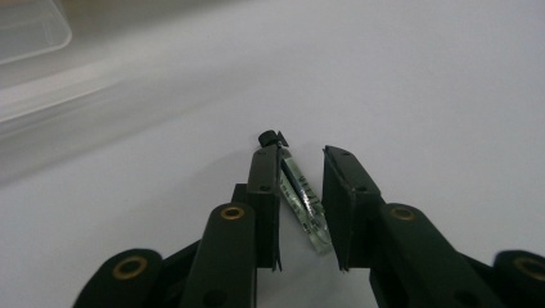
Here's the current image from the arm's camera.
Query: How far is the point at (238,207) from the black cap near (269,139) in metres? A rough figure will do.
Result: Approx. 0.06 m.
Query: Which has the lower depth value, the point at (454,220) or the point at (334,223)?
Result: The point at (334,223).
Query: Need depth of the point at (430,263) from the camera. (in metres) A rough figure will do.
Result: Approx. 0.05 m.
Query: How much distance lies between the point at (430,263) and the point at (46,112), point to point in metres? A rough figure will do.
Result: Approx. 0.15 m.
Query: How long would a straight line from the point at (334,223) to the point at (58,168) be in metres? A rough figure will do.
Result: Approx. 0.11 m.
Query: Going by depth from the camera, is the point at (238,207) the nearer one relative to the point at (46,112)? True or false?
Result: True.
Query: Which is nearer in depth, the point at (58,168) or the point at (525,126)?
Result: The point at (58,168).
